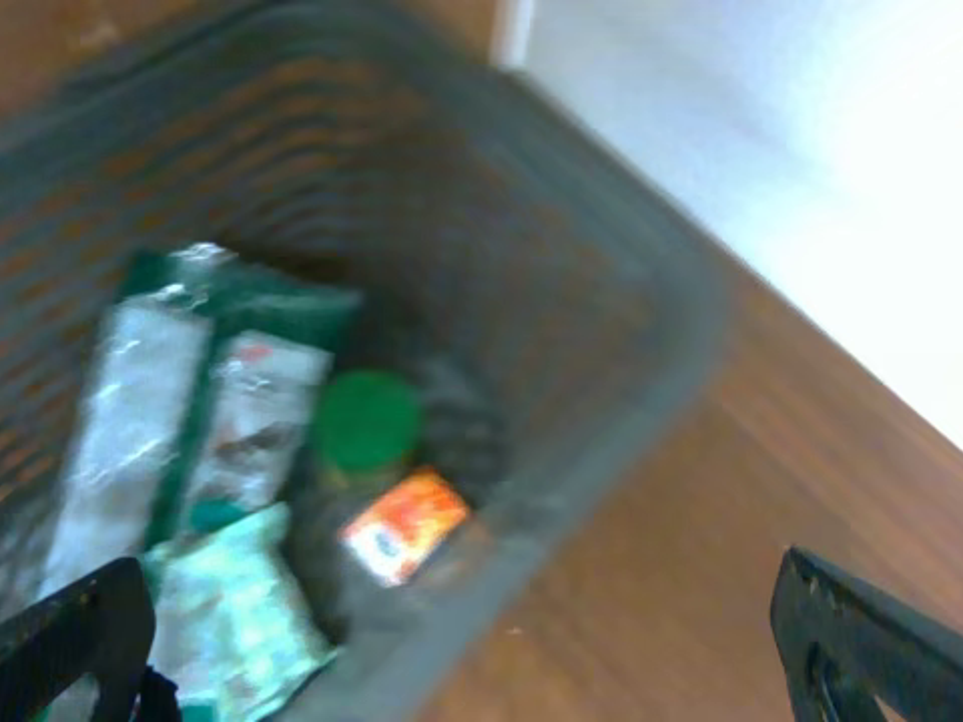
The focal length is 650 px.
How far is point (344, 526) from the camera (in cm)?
47.3
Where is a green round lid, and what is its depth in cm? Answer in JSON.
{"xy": [370, 410], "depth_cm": 42.6}
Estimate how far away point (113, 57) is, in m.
0.313
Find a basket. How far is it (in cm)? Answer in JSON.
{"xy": [289, 131], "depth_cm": 40.6}
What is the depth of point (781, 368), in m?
0.623
